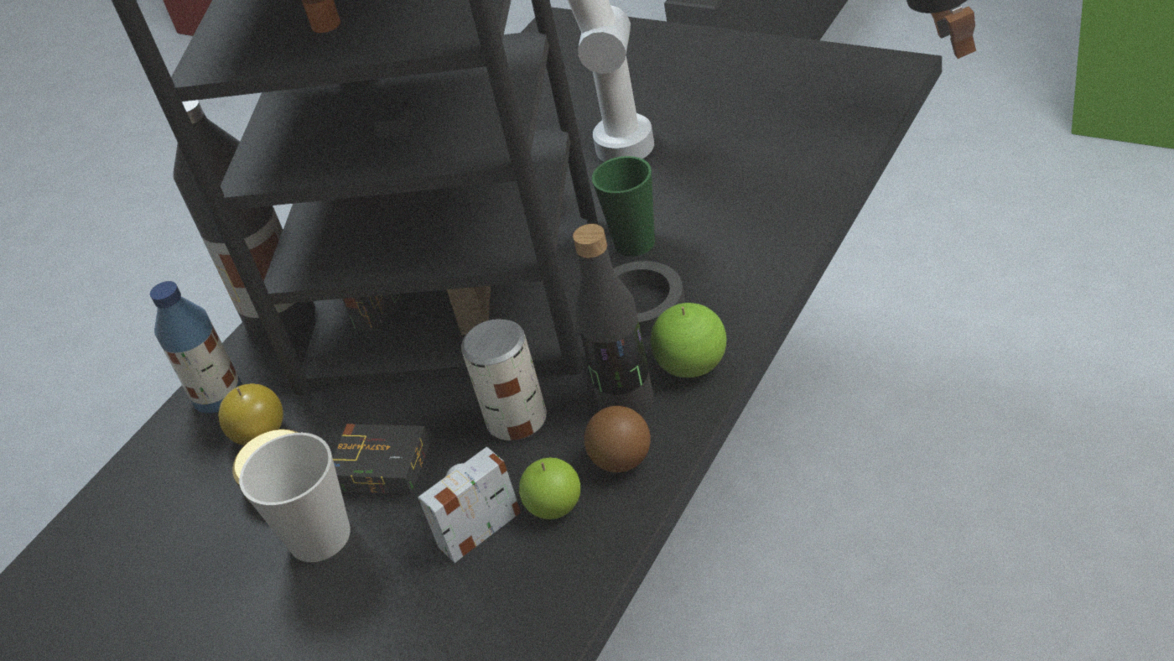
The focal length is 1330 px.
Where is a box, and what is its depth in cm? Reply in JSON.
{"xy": [470, 504], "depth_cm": 127.3}
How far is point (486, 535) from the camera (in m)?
1.310
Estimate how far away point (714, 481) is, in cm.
221.8
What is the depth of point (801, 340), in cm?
242.4
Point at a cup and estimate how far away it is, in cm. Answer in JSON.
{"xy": [626, 203], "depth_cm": 152.5}
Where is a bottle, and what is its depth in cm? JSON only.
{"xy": [193, 348], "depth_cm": 145.5}
